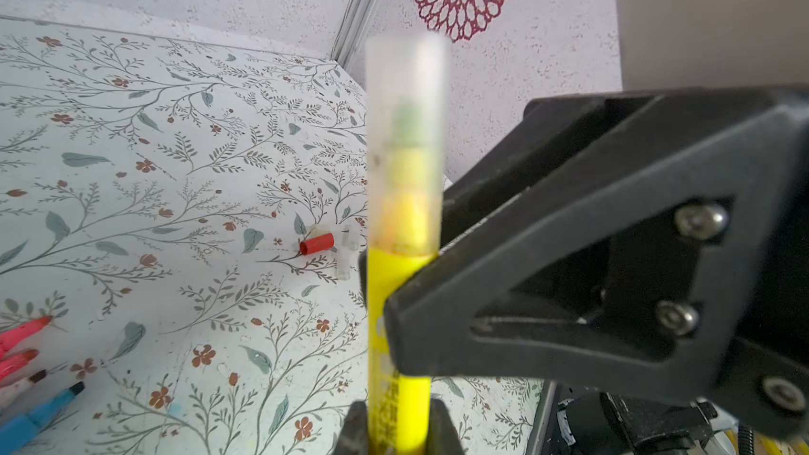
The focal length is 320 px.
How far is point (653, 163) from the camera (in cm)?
5.8
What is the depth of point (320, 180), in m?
0.46
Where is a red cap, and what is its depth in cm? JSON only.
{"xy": [323, 242], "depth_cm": 37.4}
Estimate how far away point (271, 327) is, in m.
0.30
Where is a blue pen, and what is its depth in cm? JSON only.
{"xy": [40, 417], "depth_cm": 18.4}
